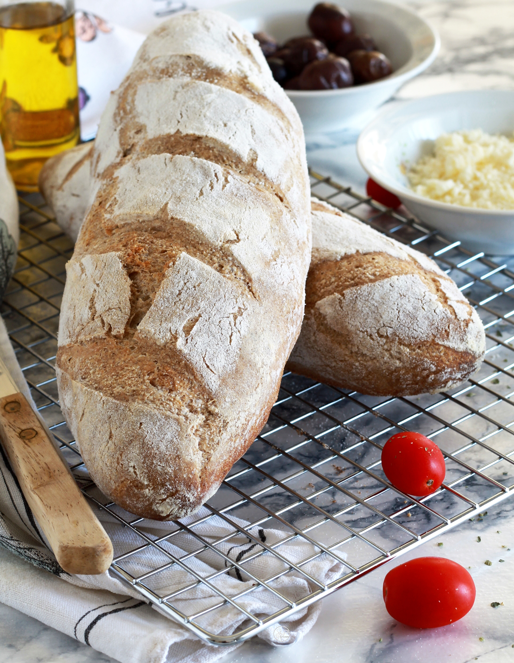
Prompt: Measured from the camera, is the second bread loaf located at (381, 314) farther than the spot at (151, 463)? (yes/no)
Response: yes

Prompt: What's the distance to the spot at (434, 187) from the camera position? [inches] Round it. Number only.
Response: 27

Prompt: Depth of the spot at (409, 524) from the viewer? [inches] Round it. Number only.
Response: 20

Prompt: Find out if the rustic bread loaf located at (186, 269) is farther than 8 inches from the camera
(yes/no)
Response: yes

